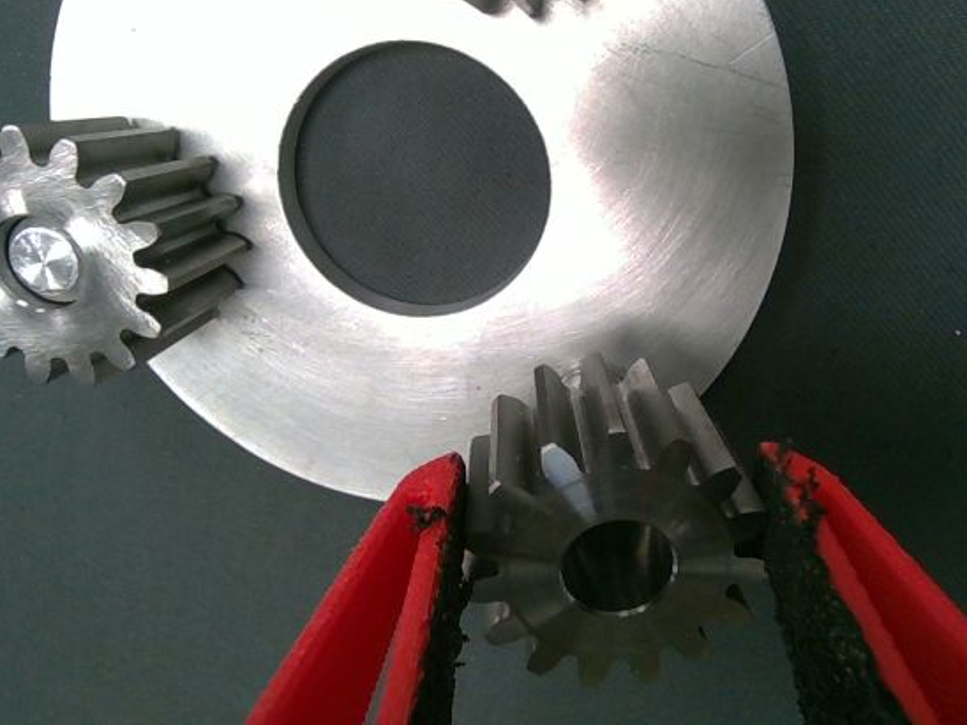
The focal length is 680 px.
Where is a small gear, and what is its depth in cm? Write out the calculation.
Pixel: (613, 508)
Edges: (468, 519), (763, 519)
Size in pixels = 763 - 468 = 295 px
True size ≈ 3.7 cm
Distance from the camera = focal length * true size / size in pixels = 680 * 3.7 / 295 = 8.5 cm
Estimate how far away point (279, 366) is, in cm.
13.7
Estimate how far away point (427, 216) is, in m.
0.132
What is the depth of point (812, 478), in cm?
8.1
